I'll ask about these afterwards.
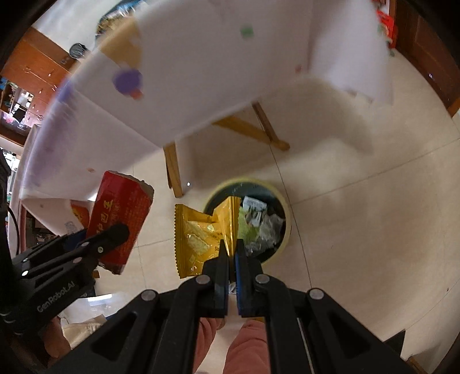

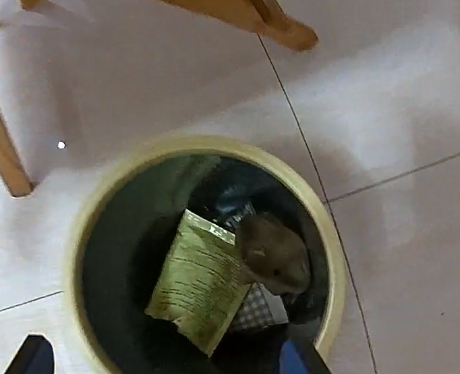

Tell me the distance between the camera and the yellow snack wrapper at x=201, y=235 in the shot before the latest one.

roughly 13.6 centimeters

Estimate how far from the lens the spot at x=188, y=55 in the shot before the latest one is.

roughly 10.6 centimeters

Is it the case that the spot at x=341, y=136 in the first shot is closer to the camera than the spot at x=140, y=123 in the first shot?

no

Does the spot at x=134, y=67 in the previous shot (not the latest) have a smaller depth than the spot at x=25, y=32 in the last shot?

yes

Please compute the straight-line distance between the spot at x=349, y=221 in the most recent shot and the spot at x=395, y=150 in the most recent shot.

roughly 10.7 centimeters

